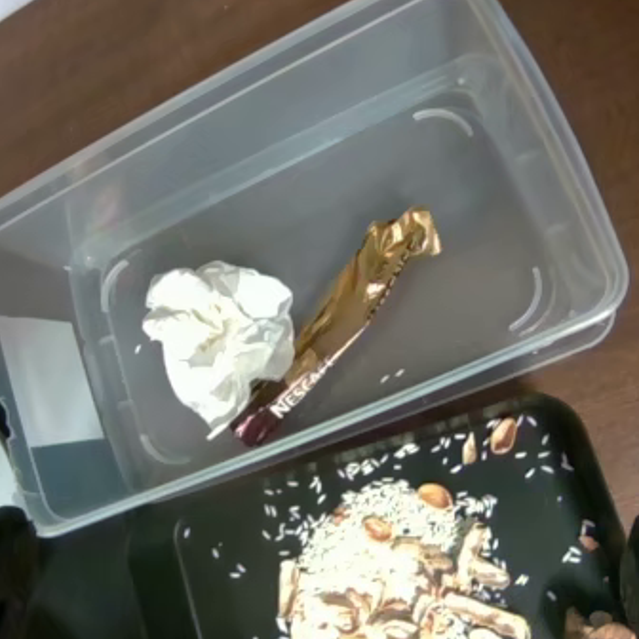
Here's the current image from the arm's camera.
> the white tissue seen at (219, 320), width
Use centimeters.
8.3 centimeters
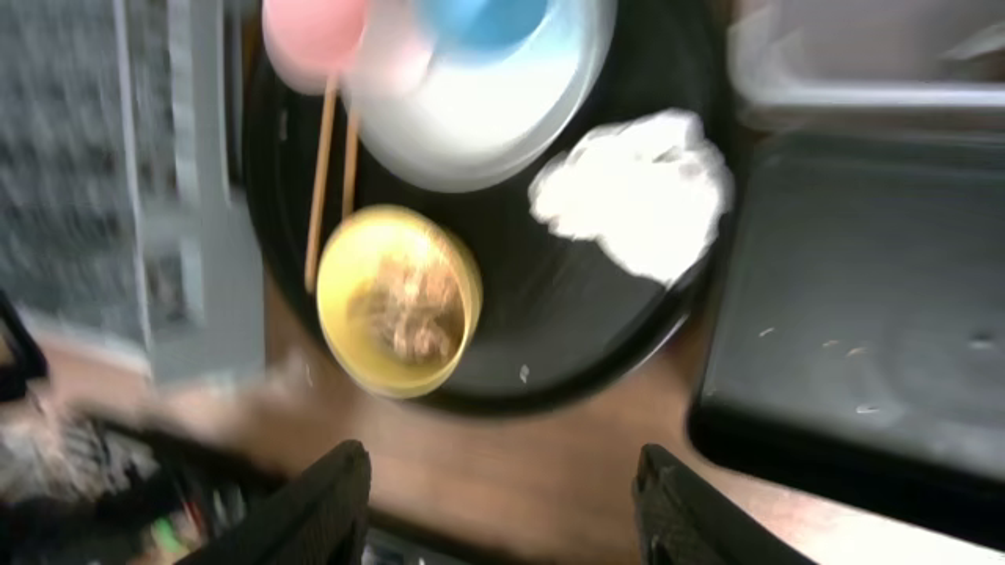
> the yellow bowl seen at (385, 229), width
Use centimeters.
11.7 centimeters
